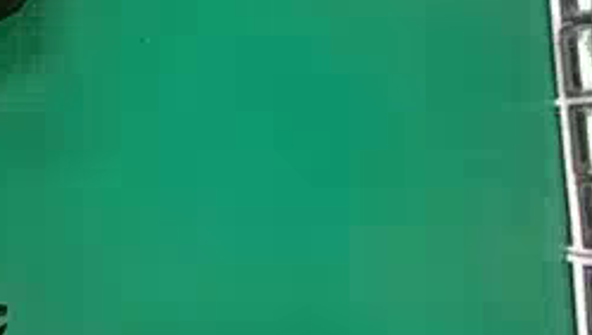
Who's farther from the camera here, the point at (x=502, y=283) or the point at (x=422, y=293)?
point at (x=502, y=283)
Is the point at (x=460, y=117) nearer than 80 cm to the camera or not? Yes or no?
Yes
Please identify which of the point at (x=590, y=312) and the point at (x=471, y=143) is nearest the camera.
point at (x=471, y=143)
